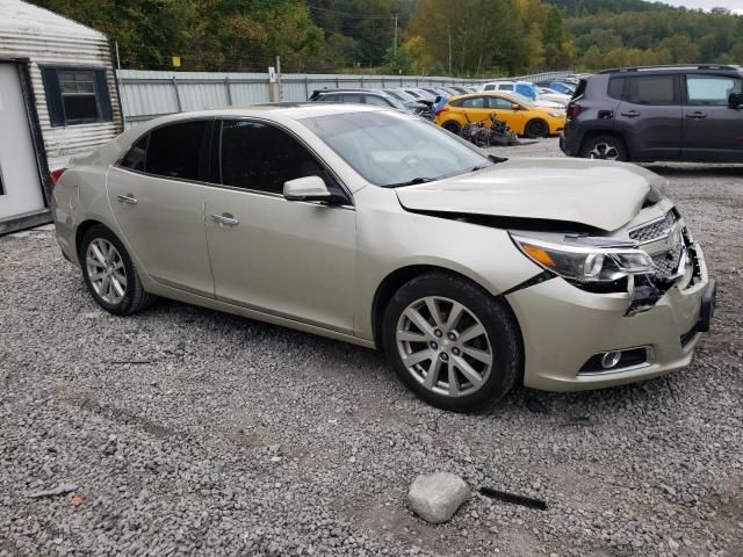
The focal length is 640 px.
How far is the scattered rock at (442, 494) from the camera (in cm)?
268.9
